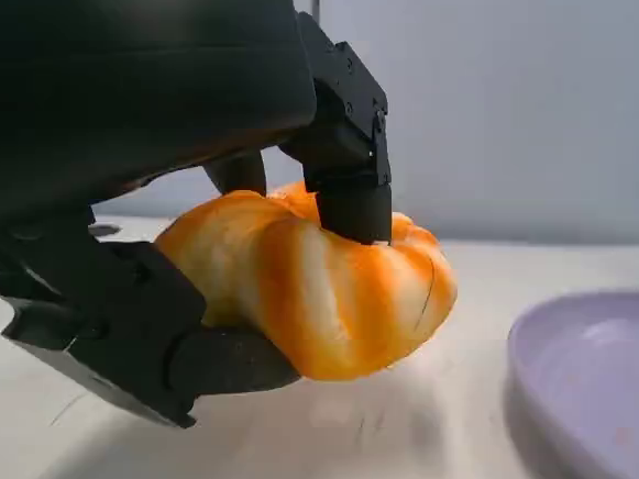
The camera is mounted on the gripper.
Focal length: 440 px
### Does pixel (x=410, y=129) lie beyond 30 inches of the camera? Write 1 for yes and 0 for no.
0

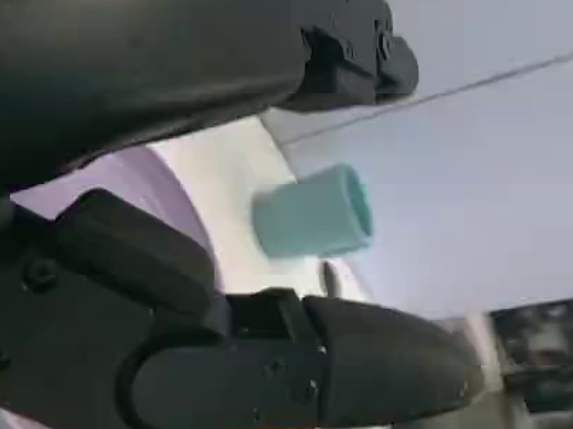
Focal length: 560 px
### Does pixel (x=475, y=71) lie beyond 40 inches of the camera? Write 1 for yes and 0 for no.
0

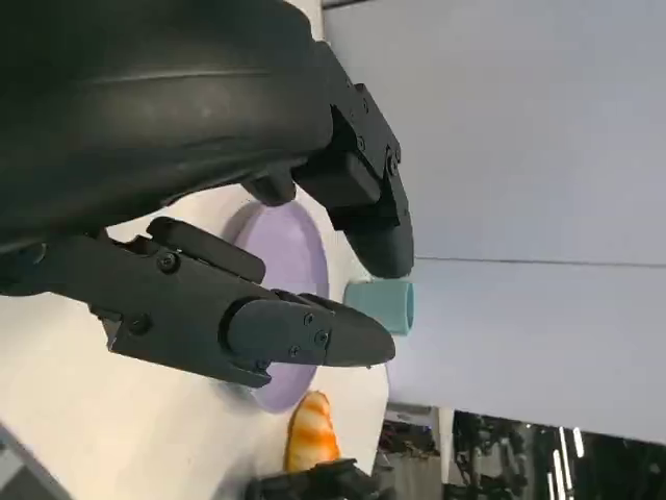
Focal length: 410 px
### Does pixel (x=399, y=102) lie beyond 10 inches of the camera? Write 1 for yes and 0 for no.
1

